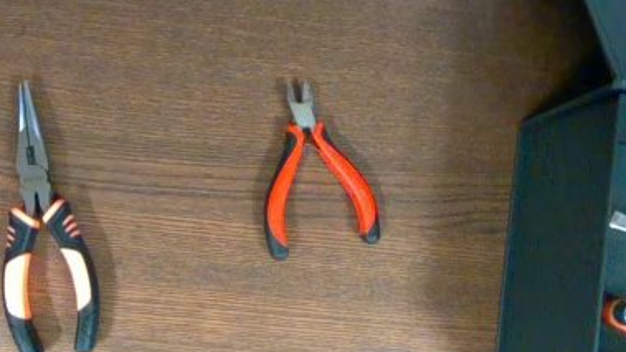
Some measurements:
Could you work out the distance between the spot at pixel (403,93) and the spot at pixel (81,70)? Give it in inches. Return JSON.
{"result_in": 8.1}
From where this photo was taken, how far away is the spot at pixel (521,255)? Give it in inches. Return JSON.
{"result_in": 13.7}
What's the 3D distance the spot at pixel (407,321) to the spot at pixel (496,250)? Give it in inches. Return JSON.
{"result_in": 2.9}
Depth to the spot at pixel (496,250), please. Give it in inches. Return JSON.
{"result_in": 14.2}
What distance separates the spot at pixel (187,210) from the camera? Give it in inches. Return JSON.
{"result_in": 12.8}
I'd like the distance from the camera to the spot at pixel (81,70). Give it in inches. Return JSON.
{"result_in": 12.7}
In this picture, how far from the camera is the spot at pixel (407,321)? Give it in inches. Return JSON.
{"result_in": 13.5}
